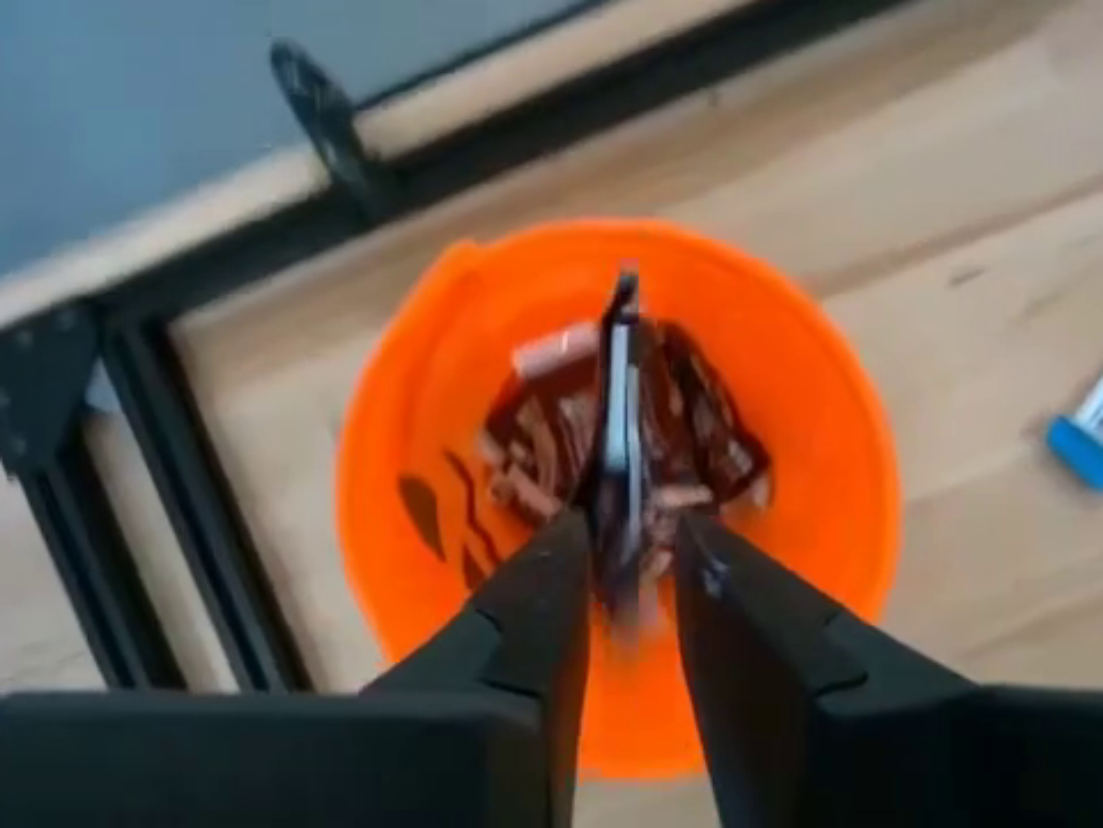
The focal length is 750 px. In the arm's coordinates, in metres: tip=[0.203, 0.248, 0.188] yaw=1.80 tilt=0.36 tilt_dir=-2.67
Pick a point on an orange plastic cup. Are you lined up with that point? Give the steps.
Orange plastic cup: at (839, 438)
Where the gripper would land: (640, 465)
Gap right in the picture ≈ 0.053 m
Gap up in the picture ≈ 0.014 m
Picture right, in the arm's axes = (cos(yaw), sin(yaw)) = (cos(1.80), sin(1.80)) = (-0.227, 0.974)
Picture up, in the arm's axes = (-sin(yaw), cos(yaw)) = (-0.974, -0.227)
Move = gap right × picture right + gap up × picture up = 0.053 × (-0.227, 0.974) + 0.014 × (-0.974, -0.227) = (-0.026, 0.048) m
Target = tip + move = (0.203, 0.248) + (-0.026, 0.048) = (0.177, 0.296) m
Distance to move = √((-0.026)² + 0.048²) = 0.055 m
Lined up (within 0.02 m)? 0.055 ≥ 0.02, so no
